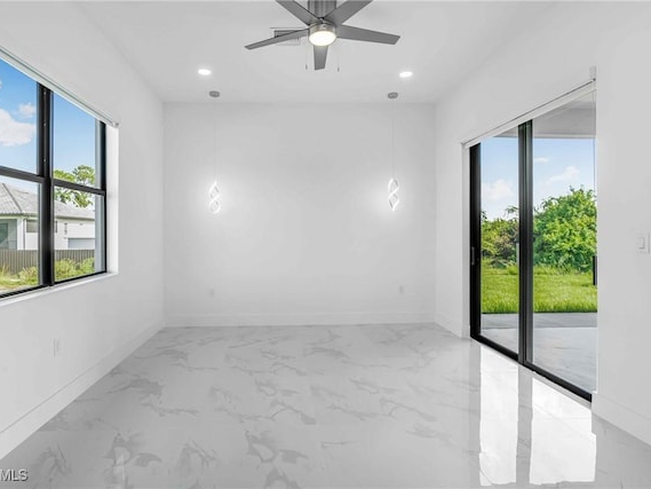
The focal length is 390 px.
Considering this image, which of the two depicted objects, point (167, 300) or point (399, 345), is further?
point (167, 300)

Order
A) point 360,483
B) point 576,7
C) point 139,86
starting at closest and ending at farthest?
1. point 360,483
2. point 576,7
3. point 139,86

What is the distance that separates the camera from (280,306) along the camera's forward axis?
5.27 m

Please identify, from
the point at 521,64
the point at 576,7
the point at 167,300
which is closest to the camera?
the point at 576,7

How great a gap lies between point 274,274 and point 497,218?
278 cm

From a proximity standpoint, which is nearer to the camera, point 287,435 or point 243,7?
point 287,435

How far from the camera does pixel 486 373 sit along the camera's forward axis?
11.3 ft

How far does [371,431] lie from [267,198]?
3.46 m

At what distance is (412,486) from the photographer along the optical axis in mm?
1908

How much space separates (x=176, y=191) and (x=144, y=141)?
2.84ft

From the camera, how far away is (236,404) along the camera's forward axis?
278cm

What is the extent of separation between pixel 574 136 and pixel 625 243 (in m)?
1.05

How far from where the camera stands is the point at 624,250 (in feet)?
8.09

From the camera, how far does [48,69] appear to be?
2.53 metres

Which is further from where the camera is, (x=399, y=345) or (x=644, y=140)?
(x=399, y=345)

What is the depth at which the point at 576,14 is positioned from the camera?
283cm

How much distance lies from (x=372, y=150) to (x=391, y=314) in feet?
7.29

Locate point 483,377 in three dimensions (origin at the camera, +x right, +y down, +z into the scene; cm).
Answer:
(133, 112, 336)

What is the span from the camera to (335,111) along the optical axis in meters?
5.27

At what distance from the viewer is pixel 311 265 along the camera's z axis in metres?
5.29

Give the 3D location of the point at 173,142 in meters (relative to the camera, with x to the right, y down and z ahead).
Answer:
(-1.99, -1.33, 5.08)

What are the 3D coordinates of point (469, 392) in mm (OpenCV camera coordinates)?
(1097, 1126, 3040)

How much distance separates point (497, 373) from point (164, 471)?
272 centimetres
